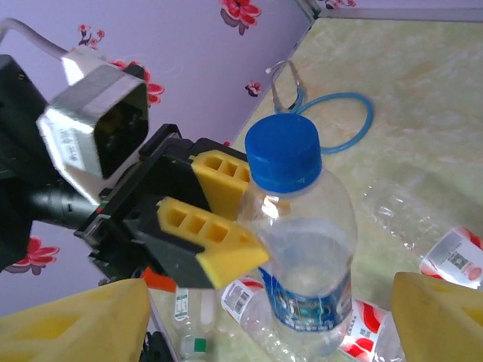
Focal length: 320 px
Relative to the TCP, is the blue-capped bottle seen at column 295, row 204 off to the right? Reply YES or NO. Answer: YES
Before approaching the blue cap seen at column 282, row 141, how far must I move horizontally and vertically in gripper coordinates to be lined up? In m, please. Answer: You'd move 0.005 metres right and 0.030 metres up.
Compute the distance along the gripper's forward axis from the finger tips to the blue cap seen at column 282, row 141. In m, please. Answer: The blue cap seen at column 282, row 141: 0.045 metres.
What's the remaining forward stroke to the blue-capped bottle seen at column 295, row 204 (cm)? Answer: 4.4 centimetres forward.
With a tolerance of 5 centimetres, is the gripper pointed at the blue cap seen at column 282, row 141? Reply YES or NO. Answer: YES
